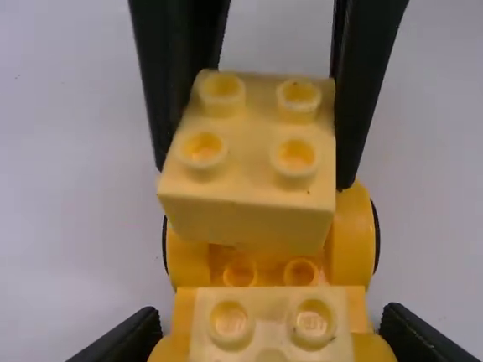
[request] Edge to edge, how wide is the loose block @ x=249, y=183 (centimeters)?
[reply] roughly 3.2 centimeters
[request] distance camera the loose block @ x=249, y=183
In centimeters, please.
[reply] Close to 6.1 centimeters.
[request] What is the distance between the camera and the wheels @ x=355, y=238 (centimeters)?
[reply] Around 7.9 centimeters.
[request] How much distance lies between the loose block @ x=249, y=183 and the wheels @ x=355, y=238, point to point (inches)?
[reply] Roughly 1.3 inches in a straight line.
